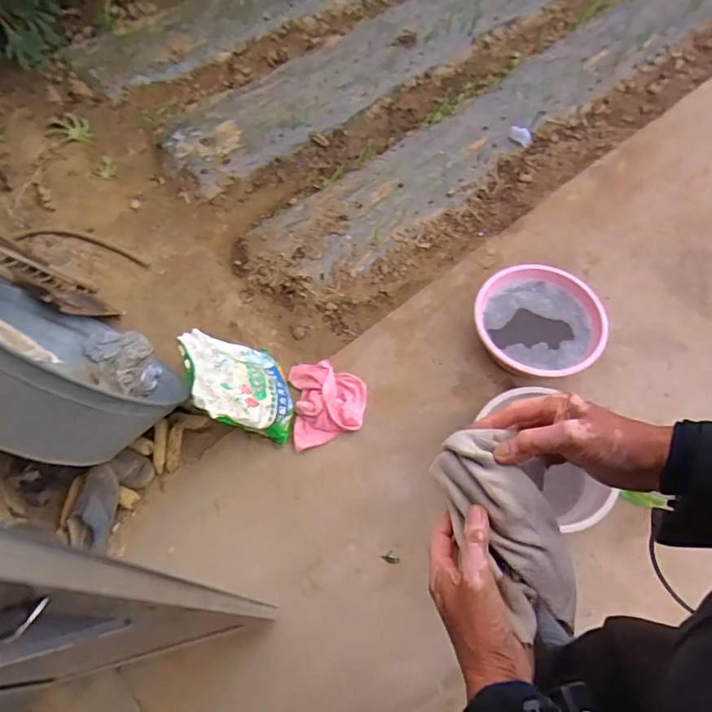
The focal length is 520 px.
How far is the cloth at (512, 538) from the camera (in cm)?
49.6
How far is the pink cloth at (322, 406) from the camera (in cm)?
154.3
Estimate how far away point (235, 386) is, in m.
1.379
